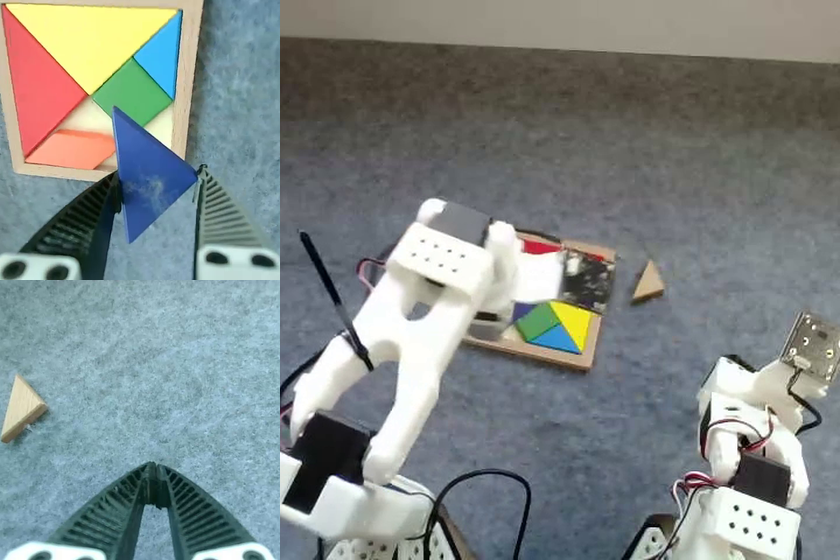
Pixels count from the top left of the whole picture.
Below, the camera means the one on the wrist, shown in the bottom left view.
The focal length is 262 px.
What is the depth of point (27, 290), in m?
0.221
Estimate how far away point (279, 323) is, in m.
0.177
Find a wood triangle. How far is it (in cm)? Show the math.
Location: (22, 408)
Edges: (7, 407), (40, 416)
Span in the image = √((40 − 7)² + (416 − 407)²) = 34 px
Physical span ≈ 2.2 cm
Depth = focal length × physical span ÷ span in the image = 262 × 2.2 ÷ 34 = 17.0 cm
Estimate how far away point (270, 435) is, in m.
0.153
